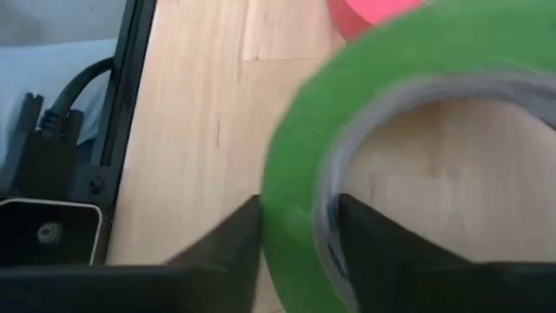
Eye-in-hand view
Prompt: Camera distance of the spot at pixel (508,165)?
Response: ~11.0 centimetres

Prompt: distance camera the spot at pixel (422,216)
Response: ~11.3 centimetres

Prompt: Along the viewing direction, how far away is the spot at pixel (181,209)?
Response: ~13.4 centimetres

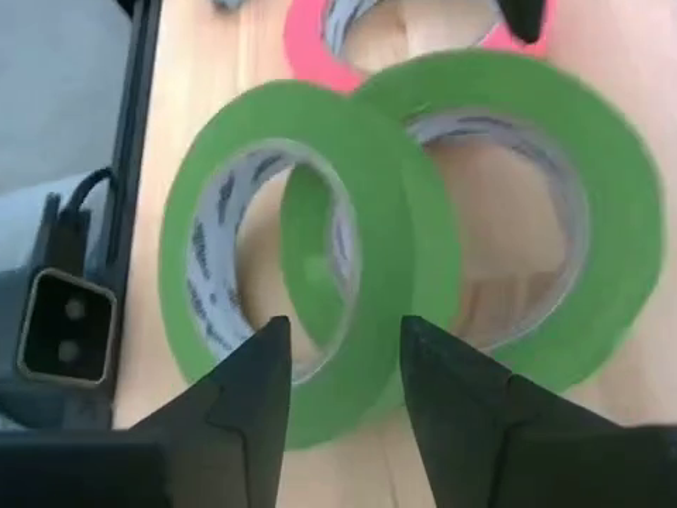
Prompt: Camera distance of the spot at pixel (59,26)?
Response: ~168.6 centimetres

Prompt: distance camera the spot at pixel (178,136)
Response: ~25.0 centimetres

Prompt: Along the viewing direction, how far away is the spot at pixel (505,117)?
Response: ~15.4 centimetres

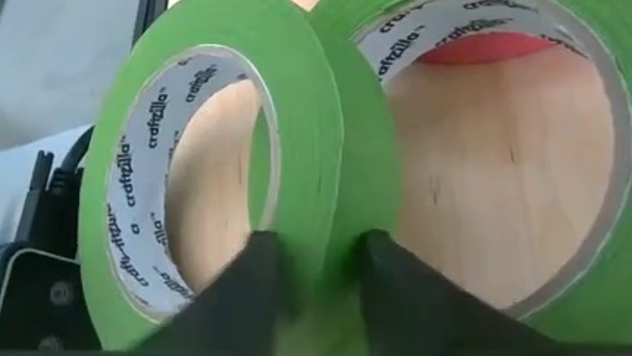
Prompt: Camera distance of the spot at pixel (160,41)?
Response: ~14.4 centimetres

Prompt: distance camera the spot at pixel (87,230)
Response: ~15.4 centimetres

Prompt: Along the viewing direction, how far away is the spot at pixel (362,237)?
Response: ~10.5 centimetres

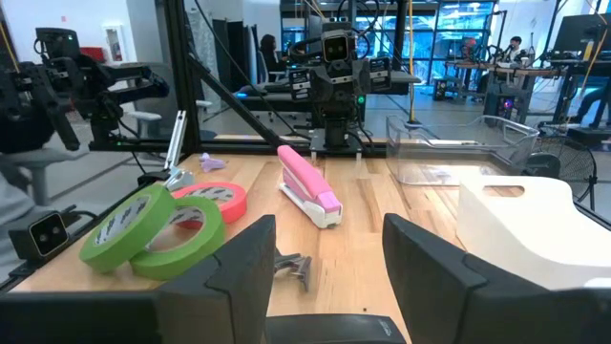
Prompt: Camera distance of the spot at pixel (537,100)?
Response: ~393.3 centimetres

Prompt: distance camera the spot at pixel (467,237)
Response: ~40.2 centimetres

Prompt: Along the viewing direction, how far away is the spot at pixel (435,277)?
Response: ~7.1 centimetres

